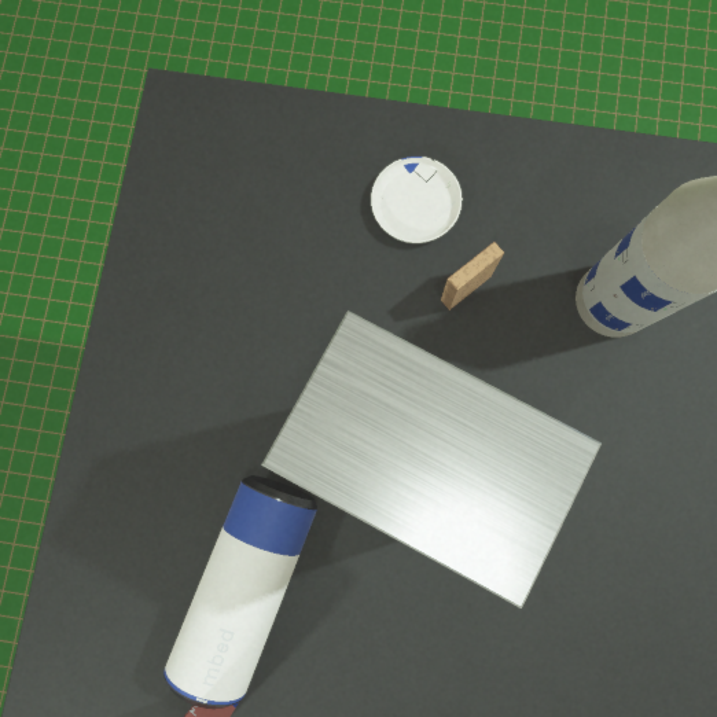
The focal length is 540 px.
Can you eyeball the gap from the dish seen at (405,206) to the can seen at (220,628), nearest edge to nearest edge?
0.195 meters

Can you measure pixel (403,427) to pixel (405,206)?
0.276 meters

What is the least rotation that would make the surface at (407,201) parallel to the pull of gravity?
90 degrees

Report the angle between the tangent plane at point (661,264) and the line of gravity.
0 degrees

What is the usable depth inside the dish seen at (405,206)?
0.008 meters

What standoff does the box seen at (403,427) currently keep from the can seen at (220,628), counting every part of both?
0.027 meters

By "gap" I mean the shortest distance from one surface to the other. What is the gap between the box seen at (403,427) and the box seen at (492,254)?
0.078 meters

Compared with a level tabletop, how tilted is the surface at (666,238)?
68 degrees

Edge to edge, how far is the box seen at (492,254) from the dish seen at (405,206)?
0.036 meters

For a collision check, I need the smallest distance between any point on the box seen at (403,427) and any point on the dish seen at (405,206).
0.111 meters

